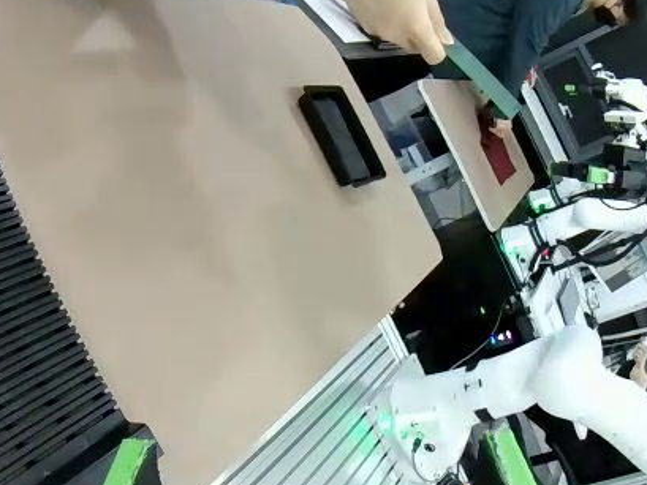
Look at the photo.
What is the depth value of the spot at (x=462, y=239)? 217.6 centimetres
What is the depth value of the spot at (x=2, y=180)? 43.6 centimetres
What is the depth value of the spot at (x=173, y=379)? 52.8 centimetres
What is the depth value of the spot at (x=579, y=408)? 82.8 centimetres
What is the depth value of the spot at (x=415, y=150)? 236.2 centimetres
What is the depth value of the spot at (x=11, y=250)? 42.1 centimetres
